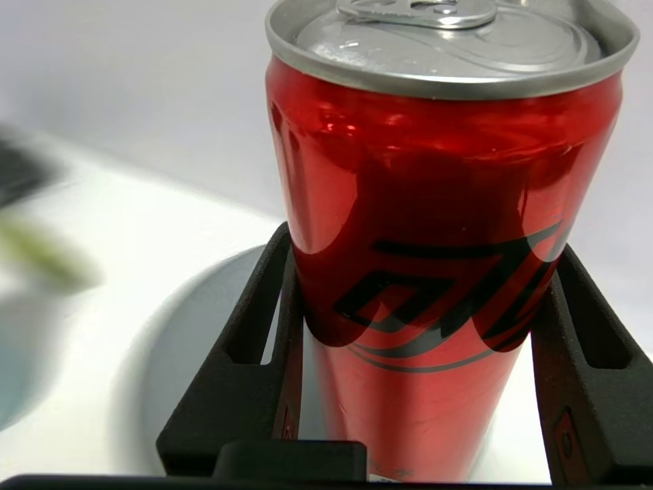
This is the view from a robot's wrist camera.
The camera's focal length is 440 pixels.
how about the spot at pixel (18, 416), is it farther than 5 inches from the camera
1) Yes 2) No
1
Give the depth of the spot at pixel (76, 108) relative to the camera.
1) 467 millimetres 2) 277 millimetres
1
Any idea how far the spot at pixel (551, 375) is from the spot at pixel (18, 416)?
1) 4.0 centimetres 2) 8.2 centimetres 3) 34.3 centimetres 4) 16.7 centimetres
3
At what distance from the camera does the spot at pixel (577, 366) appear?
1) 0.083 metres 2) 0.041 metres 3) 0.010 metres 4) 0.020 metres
1
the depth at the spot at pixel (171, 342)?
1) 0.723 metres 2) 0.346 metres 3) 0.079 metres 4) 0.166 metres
2
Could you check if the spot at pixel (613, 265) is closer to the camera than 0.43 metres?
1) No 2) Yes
2
